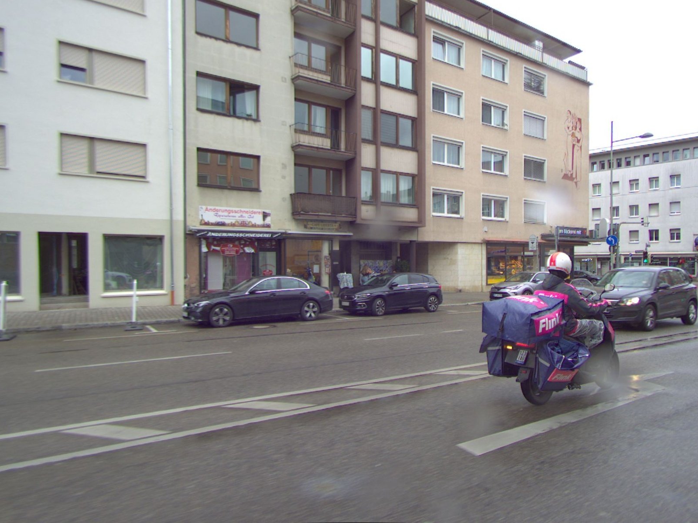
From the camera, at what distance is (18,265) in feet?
46.6

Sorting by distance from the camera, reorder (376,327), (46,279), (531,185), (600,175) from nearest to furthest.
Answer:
(376,327)
(46,279)
(531,185)
(600,175)

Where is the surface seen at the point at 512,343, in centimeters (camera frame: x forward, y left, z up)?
(427, -165, -79)

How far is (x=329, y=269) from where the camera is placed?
2051 cm

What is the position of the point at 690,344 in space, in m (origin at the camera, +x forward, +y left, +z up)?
(8.45, -6.85, -1.60)

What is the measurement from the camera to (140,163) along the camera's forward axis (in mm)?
16097

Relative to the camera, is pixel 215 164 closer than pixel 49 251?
No

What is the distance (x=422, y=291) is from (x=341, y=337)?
7.47m

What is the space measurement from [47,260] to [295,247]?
38.8 feet

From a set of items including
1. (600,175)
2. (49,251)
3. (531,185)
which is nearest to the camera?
(49,251)

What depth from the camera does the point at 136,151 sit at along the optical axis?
16.1 m

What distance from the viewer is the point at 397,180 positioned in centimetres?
2232

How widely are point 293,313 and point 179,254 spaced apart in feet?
18.0

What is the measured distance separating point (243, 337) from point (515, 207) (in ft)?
75.8

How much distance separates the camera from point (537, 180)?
29.0 meters

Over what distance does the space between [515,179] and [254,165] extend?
56.9 ft

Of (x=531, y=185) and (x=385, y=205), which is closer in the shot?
(x=385, y=205)

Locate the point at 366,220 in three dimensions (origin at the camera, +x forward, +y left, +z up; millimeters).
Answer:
(21014, -858, 1925)

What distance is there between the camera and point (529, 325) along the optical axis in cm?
453

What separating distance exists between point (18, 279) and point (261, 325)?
345 inches

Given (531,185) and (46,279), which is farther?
(531,185)

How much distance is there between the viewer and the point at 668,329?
10.2 m

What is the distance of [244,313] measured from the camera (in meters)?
12.7
